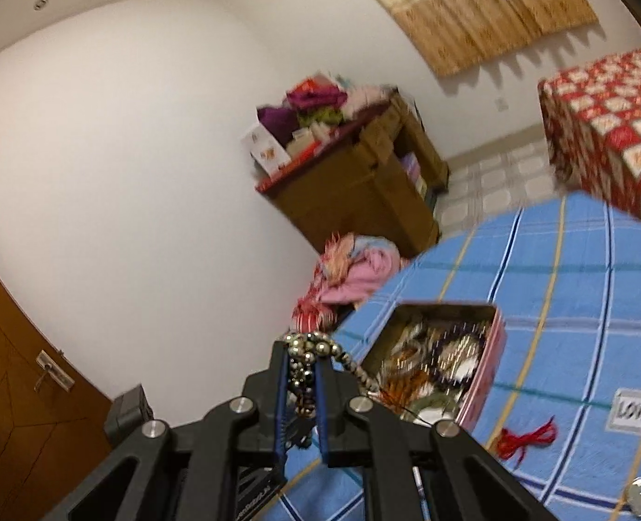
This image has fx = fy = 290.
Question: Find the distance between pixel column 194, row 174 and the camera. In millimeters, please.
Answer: 1210 mm

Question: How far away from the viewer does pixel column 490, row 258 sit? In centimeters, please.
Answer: 35.3 cm

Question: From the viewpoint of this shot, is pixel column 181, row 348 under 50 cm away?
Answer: no

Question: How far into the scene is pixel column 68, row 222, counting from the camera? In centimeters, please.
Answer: 77.6 cm

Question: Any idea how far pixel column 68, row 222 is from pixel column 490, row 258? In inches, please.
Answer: 50.8 in

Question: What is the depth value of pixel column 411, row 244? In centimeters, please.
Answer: 130.7 cm

